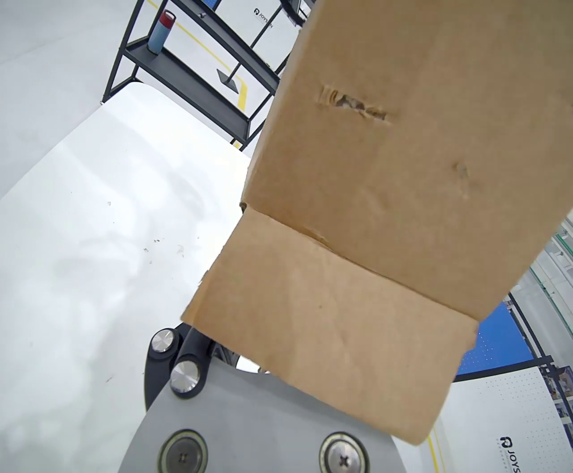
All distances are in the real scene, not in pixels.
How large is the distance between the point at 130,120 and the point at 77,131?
95mm

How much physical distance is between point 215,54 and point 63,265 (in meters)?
3.24

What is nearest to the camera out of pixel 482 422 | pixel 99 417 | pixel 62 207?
pixel 99 417

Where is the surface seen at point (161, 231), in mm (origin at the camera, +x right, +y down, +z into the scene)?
(-159, -8, 313)

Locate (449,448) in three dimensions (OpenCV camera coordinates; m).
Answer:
(1.627, 1.902, 1.768)

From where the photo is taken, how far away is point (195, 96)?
47.95 inches

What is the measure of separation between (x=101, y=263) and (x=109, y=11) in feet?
8.86

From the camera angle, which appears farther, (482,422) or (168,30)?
(482,422)

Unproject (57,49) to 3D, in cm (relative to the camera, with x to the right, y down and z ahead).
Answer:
(-125.6, -111.4, 113.6)

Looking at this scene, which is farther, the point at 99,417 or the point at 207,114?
the point at 207,114

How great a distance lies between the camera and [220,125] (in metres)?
1.29

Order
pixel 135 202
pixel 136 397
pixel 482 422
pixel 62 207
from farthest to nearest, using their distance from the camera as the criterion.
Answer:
1. pixel 482 422
2. pixel 135 202
3. pixel 62 207
4. pixel 136 397

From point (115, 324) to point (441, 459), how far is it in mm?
3004

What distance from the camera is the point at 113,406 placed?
19.6cm

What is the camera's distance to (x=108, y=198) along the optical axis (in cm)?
28.3

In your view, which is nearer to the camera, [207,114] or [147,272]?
[147,272]

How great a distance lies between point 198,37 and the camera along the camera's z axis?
2.43m

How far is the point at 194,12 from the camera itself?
85.0 cm

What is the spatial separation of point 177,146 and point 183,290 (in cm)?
28.5

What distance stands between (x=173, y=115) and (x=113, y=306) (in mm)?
409

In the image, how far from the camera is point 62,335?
0.642ft

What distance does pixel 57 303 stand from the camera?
20.4 cm

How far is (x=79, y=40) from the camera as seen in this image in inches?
50.65
